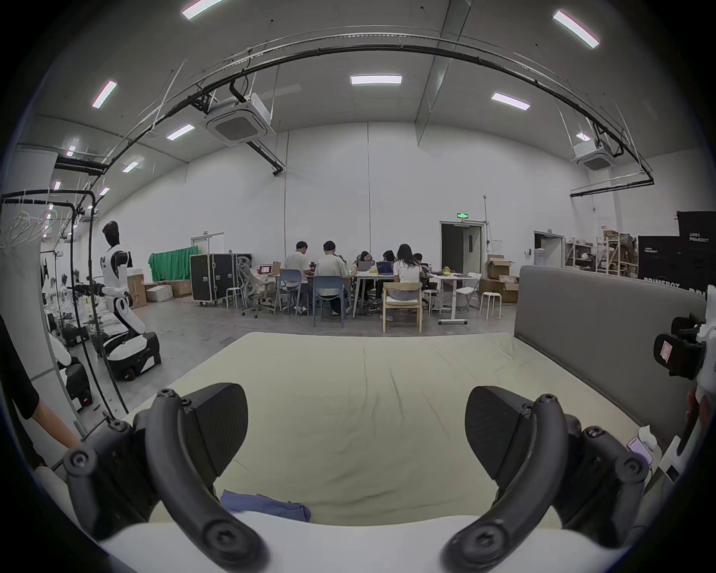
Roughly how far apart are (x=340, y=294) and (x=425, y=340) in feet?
6.646

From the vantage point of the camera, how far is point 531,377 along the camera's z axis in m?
0.731

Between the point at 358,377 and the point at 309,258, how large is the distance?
5.567m

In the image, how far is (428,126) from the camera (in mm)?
5319

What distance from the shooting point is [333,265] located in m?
3.182

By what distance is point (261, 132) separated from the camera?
9.014 ft

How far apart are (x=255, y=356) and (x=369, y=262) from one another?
3501 millimetres

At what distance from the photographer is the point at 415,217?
228.45 inches

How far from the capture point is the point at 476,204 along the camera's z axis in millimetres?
5613

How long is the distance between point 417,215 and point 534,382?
576.3 cm

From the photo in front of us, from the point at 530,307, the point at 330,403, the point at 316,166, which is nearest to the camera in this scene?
the point at 330,403

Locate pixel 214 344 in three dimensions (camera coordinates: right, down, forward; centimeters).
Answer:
(-192.2, 75.8, 235.1)

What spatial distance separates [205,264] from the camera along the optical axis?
4169mm

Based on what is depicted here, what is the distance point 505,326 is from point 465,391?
2865 mm

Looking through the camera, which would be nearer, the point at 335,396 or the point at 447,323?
the point at 335,396

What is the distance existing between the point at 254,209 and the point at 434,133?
6315mm

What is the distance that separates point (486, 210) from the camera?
5.616m

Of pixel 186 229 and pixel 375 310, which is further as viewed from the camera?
pixel 186 229

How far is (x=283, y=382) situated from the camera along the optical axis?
0.863m

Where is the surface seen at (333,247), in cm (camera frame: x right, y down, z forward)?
(-39.5, -64.7, 335.2)

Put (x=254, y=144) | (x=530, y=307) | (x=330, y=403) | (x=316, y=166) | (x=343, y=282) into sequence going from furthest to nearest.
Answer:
(x=316, y=166), (x=254, y=144), (x=343, y=282), (x=530, y=307), (x=330, y=403)

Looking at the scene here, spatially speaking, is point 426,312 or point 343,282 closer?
point 343,282

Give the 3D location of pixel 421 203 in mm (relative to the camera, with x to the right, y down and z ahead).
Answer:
(1844, -2457, 5733)
